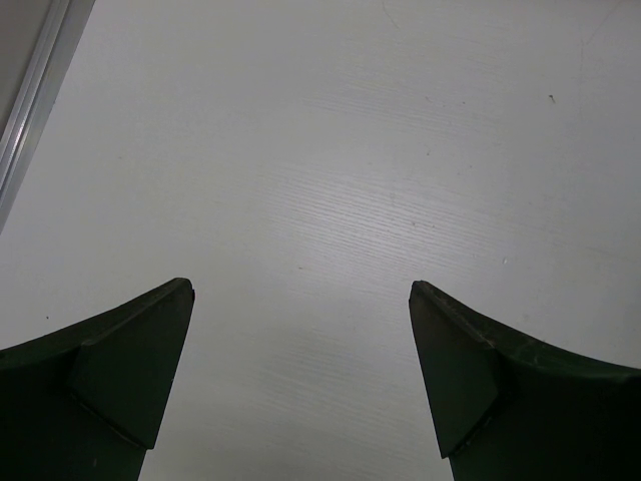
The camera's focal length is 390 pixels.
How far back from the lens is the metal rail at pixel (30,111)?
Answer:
Looks like 41.9 centimetres.
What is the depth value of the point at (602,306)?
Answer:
That's 35.4 centimetres.
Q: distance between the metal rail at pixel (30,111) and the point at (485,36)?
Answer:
My estimate is 48.9 centimetres.
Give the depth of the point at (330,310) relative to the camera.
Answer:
36.5 centimetres, roughly.
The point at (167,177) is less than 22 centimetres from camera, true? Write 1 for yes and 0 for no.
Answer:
0
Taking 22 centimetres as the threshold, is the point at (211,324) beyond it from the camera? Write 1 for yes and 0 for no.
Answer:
1
